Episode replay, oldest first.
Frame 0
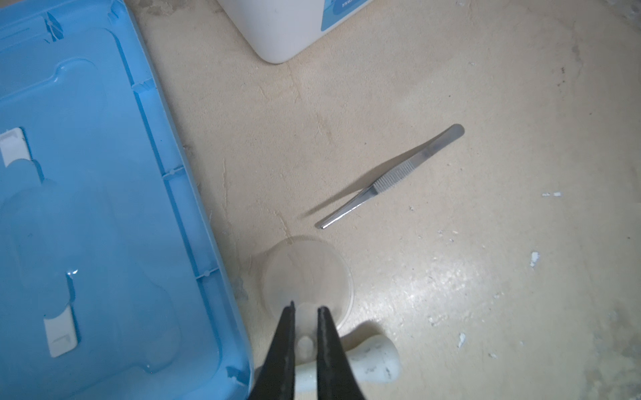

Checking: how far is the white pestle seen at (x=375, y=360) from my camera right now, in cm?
14.1 cm
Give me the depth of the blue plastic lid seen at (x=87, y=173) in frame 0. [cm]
17.3 cm
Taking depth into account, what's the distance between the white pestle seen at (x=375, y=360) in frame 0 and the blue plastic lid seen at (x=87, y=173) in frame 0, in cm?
24.3 cm
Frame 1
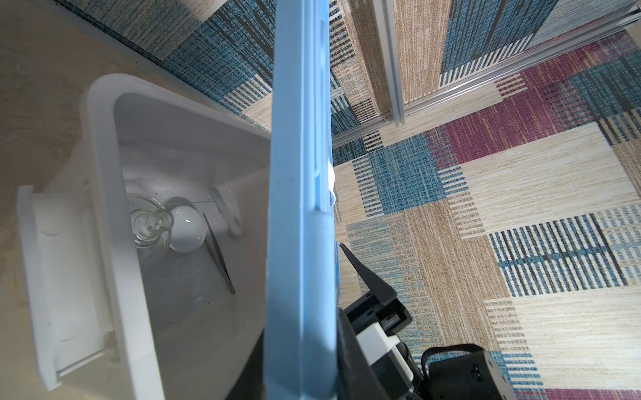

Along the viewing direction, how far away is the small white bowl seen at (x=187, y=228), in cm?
34.5 cm
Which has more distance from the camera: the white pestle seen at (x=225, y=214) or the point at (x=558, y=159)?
The point at (x=558, y=159)
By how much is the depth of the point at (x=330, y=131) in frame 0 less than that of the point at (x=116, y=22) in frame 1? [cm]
15.9 cm
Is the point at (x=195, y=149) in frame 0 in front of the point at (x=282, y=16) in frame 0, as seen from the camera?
Nope
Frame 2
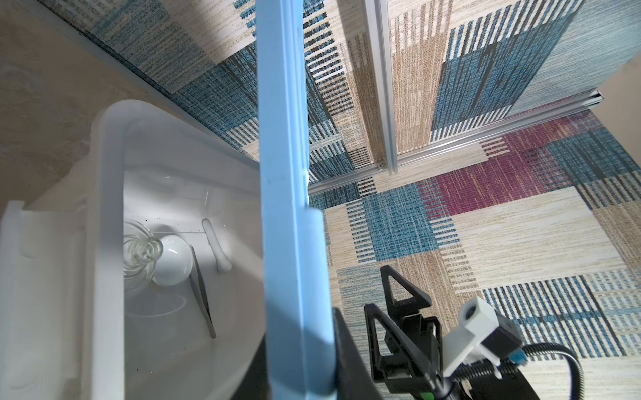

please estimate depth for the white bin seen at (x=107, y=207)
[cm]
13.2 cm
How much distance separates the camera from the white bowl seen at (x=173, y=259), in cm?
32.4 cm
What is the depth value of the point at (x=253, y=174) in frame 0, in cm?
17.8 cm
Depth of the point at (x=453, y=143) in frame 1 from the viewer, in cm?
70.2 cm
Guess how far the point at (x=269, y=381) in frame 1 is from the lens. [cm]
6.0 cm
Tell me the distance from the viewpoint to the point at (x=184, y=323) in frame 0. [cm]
15.9 cm
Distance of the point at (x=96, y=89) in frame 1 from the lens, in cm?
14.0 cm
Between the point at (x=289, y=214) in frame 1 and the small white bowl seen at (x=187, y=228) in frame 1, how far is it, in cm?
33.3 cm
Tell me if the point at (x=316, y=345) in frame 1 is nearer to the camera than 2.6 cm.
Nope
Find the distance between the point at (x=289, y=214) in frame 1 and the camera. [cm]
6.8 cm
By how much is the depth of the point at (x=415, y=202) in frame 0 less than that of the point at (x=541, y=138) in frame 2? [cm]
49.4 cm
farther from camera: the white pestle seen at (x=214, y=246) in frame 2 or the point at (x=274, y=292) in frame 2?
The white pestle seen at (x=214, y=246) in frame 2
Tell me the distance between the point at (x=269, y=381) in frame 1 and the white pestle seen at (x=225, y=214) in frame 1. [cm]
40.6 cm
